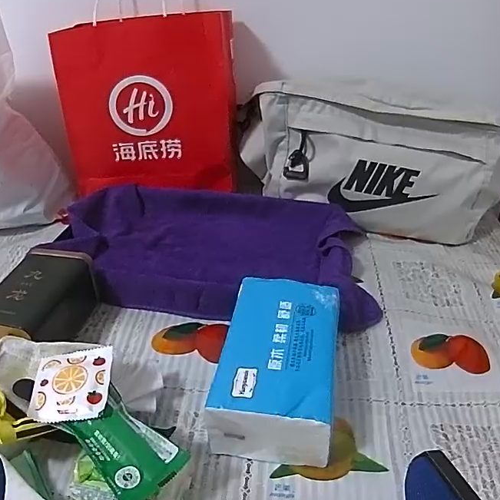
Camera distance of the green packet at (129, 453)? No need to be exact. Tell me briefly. I'd say 30 centimeters.
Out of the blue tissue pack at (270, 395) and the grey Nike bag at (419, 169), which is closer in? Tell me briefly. The blue tissue pack is in front.
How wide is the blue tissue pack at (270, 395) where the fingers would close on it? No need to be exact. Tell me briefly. Approximately 8 centimeters.
